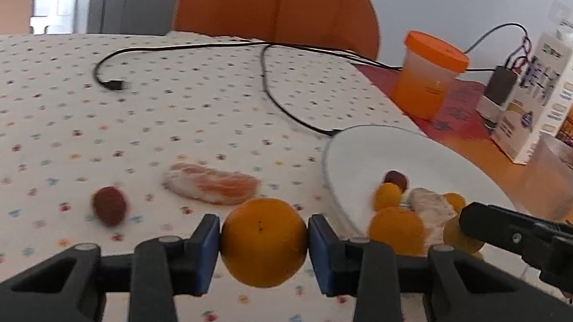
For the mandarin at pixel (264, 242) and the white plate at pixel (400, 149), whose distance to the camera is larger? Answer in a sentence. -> Comparing the white plate at pixel (400, 149) and the mandarin at pixel (264, 242), the more distant object is the white plate.
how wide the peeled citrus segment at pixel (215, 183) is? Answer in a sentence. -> The span of the peeled citrus segment at pixel (215, 183) from edge to edge is 0.026 m.
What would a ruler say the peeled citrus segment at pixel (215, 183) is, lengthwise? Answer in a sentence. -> The object referred to as the peeled citrus segment at pixel (215, 183) is roughly 0.071 m long.
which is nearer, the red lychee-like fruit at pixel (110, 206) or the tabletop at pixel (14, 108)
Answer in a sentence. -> Comparing the red lychee-like fruit at pixel (110, 206) with the tabletop at pixel (14, 108), the nearer to the camera is the red lychee-like fruit.
